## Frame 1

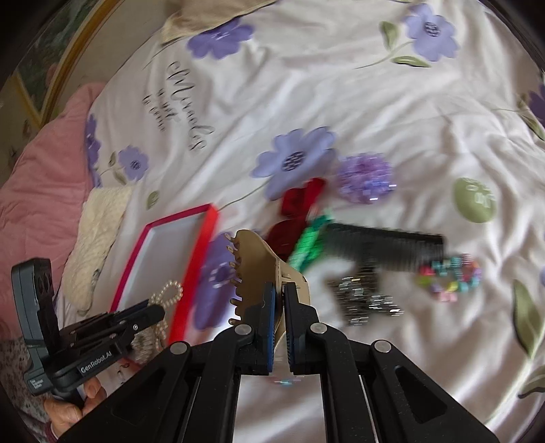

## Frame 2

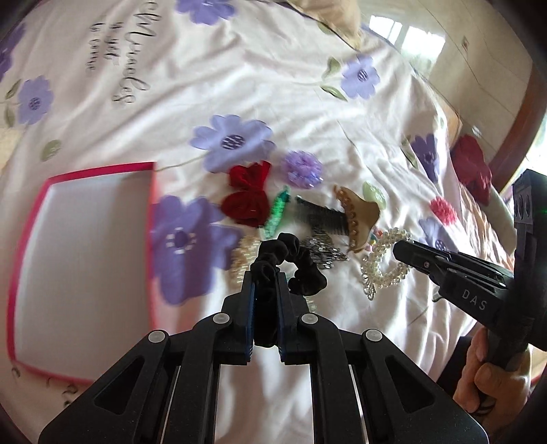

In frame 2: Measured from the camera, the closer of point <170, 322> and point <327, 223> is point <170, 322>.
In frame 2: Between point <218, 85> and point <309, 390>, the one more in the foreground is point <309, 390>.
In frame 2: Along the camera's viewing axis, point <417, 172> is 55.6 cm out.
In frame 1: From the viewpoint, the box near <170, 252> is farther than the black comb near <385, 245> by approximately 15.7 cm.
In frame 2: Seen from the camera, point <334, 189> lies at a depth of 35.9 cm.
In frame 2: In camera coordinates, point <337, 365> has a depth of 5.4 cm.
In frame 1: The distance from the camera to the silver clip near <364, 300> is 18.1 cm.
